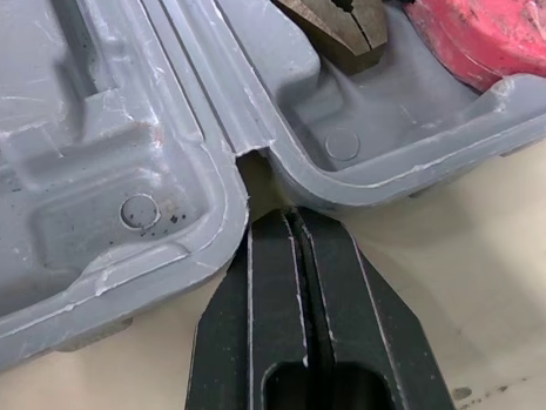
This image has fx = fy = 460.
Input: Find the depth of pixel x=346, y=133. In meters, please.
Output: About 0.103 meters from the camera.
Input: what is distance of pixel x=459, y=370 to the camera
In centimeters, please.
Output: It's roughly 10.1 centimeters from the lens.
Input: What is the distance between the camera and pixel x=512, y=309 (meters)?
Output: It's about 0.108 meters away.
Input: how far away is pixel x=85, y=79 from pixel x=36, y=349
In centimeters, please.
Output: roughly 6.0 centimeters
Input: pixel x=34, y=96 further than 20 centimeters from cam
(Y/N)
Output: N
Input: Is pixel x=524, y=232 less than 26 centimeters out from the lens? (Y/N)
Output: Y
